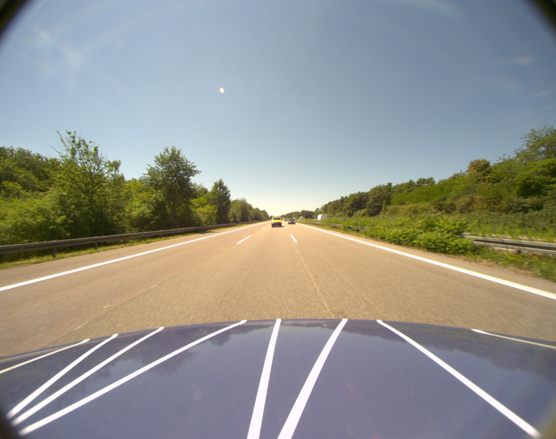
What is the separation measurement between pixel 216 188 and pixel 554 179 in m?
51.6

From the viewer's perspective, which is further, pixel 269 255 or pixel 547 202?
pixel 547 202

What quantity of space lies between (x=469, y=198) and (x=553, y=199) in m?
9.84

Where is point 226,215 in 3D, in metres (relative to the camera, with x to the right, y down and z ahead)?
(-13.76, -1.63, 51.15)

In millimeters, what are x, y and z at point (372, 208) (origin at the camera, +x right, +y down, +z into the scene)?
(30709, -4261, 63874)

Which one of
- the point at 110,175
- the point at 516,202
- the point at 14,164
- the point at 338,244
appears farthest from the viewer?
the point at 516,202

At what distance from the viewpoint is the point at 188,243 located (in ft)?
47.0

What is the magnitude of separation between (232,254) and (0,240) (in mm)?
11071

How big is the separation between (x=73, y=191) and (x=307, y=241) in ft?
58.1

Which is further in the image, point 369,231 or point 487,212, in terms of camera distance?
point 487,212

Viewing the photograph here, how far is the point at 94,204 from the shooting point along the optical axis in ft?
48.9

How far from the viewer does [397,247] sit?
10364mm

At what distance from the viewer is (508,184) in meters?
27.0

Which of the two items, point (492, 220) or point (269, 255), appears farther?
point (492, 220)

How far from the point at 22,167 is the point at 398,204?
256 feet

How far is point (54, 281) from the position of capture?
600 cm

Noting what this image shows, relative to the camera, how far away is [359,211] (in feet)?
256

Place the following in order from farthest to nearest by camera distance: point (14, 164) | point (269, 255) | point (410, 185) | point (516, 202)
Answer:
1. point (410, 185)
2. point (516, 202)
3. point (14, 164)
4. point (269, 255)

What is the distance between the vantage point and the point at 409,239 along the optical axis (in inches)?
378

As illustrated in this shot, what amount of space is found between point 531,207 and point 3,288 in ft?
141

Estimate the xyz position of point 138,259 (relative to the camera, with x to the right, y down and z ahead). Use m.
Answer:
(-6.32, 1.68, 8.80)

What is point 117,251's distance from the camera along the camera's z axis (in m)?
11.3

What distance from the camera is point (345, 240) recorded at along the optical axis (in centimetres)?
1355
